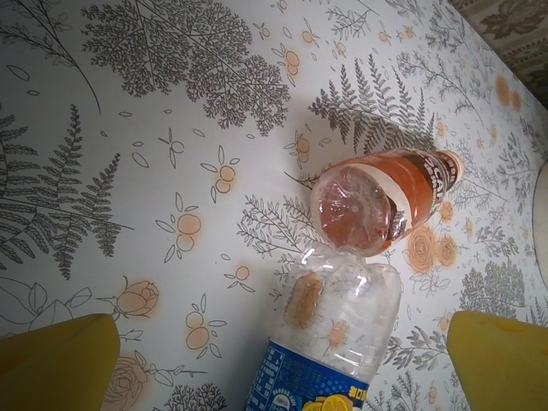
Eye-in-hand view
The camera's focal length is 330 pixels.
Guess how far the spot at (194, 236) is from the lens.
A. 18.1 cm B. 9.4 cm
A.
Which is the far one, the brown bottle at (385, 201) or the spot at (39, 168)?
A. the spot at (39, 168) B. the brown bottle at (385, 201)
B.
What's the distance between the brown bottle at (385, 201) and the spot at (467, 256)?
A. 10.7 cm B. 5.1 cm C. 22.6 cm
C.
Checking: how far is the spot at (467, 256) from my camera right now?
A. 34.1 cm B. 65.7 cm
A.
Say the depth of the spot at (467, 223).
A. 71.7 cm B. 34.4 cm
B.
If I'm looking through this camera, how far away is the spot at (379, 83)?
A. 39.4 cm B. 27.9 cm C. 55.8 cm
B.
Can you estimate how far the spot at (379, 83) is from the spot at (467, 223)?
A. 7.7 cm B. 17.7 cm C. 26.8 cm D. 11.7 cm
B.
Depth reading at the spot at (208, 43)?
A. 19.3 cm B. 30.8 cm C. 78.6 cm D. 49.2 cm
A.
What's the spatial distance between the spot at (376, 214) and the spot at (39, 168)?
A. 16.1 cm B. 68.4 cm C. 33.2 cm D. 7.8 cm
A.
